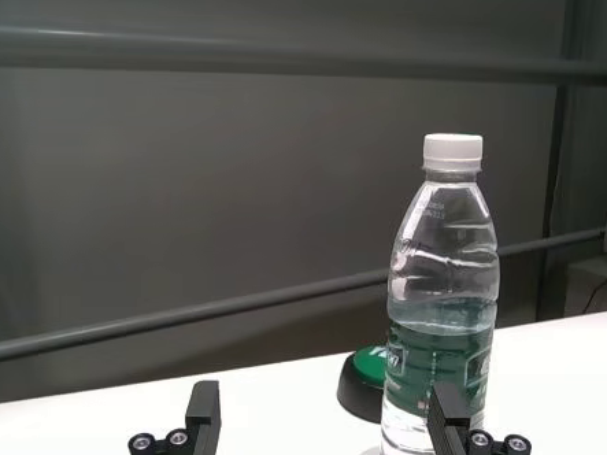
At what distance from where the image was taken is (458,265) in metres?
0.282

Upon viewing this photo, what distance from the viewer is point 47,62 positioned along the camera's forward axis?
0.565 metres

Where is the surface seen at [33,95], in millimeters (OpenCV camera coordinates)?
(-370, -181, 735)

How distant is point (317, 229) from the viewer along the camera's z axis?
1018 mm

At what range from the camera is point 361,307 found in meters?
1.119

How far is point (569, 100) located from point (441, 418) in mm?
1432

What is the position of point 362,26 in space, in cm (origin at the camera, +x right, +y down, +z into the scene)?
(10.8, -36.9, 100.6)

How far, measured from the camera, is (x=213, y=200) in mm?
899

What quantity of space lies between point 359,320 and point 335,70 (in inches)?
22.04

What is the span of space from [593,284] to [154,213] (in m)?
0.858

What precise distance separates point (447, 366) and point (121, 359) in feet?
2.369

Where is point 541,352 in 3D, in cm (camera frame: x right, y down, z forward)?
(23.7, 12.5, 53.0)

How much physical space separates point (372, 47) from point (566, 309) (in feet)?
2.204

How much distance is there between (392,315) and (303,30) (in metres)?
0.752

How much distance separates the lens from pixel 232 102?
2.900 feet

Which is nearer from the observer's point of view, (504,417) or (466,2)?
(504,417)

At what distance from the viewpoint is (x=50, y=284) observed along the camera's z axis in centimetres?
79.5

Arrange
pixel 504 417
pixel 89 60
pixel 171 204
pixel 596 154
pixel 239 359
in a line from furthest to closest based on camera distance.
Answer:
pixel 596 154 → pixel 239 359 → pixel 171 204 → pixel 89 60 → pixel 504 417

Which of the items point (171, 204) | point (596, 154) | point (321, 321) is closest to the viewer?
point (171, 204)

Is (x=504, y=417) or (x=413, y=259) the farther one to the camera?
(x=504, y=417)

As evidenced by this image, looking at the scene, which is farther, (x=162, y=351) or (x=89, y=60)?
(x=162, y=351)

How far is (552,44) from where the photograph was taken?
4.246 feet

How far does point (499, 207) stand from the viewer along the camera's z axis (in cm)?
128.2
